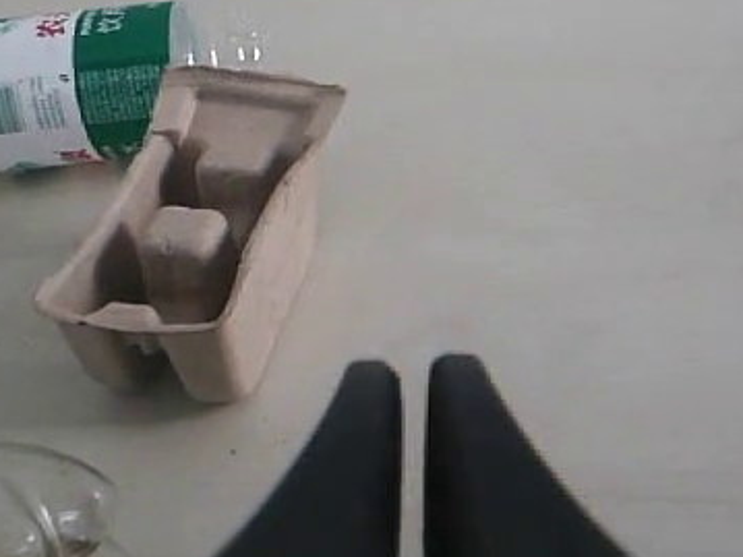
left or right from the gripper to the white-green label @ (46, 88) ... left
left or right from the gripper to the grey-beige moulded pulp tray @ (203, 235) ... left
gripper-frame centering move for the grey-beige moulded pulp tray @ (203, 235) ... left by 6.5 cm, then down by 6.5 cm
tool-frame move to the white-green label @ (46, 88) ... left by 14.0 cm, then down by 4.2 cm, then forward by 28.5 cm
